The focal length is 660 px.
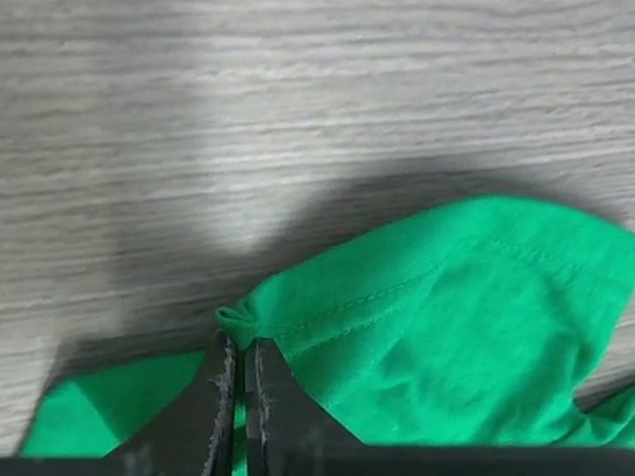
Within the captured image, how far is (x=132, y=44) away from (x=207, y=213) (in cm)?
4.2

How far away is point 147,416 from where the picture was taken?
6.07 inches

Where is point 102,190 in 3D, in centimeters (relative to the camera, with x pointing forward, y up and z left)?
(14.2, 1.1, 4.8)

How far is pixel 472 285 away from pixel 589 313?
42 mm

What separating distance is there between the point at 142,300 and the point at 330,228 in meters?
0.051

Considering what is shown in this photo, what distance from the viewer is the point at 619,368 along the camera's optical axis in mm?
243

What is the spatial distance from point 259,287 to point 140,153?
0.144 feet

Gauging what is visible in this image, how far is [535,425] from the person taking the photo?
212mm

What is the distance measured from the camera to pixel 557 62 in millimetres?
178

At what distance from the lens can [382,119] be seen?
6.43 inches

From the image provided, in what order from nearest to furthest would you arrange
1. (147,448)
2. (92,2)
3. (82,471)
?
(82,471)
(147,448)
(92,2)

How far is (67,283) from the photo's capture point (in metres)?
0.146

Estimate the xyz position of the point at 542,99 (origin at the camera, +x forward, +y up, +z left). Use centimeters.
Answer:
(18.1, 3.7, -6.0)

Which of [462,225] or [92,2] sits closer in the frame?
[92,2]

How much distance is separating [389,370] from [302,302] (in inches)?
1.46

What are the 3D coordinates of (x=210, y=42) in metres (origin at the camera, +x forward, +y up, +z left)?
(0.139, 0.042, 0.023)

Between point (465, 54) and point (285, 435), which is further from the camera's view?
point (465, 54)

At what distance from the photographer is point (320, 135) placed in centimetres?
15.8

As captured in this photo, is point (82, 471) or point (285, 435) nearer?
point (82, 471)

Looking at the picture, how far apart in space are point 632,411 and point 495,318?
86 mm

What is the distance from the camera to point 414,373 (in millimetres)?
190

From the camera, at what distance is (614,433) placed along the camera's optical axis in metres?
0.238

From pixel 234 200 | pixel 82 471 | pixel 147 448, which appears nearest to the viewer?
pixel 82 471
